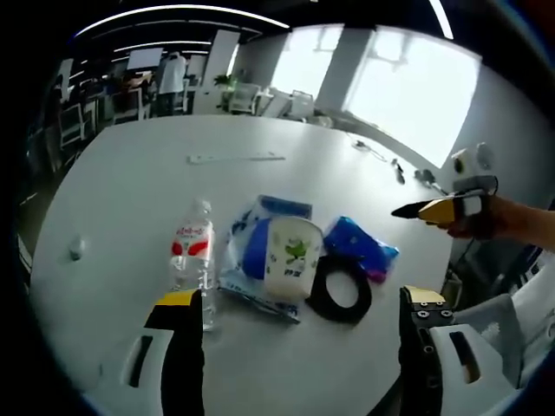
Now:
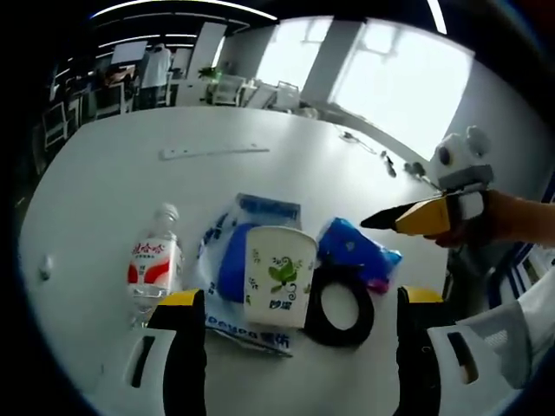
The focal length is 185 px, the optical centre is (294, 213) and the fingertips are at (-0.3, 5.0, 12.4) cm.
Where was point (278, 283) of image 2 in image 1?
[291, 257]
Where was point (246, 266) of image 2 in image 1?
[268, 247]
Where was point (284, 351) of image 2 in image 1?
[293, 318]
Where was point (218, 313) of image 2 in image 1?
[242, 284]
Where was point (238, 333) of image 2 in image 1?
[258, 299]
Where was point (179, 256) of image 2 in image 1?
[215, 239]
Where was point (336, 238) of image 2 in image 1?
[341, 234]
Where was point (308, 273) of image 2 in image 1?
[315, 253]
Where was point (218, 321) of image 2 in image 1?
[242, 290]
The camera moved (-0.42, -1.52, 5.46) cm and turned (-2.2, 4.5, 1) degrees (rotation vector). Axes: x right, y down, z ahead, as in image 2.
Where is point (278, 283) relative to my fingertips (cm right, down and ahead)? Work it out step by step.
Match in image 1: (291, 257)
Lens distortion: too large to triangulate
Depth ≈ 13.4 cm
Right of the camera ≈ -1.3 cm
Down from the camera ≈ 5.4 cm
From the fingertips = (right, down, depth) - fingertips = (-1.3, 5.4, 13.4) - (-0.3, 5.0, 12.4) = (-1.0, 0.4, 1.0) cm
Between the fingers? maybe
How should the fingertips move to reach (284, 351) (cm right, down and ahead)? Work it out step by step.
Match in image 1: (293, 318)
Lens distortion: too large to triangulate
Depth ≈ 13.4 cm
Right of the camera ≈ -0.9 cm
Down from the camera ≈ 12.7 cm
From the fingertips = (right, down, depth) - fingertips = (-0.9, 12.7, 13.4) - (-0.3, 5.0, 12.4) = (-0.6, 7.7, 1.0) cm
Between the fingers? no
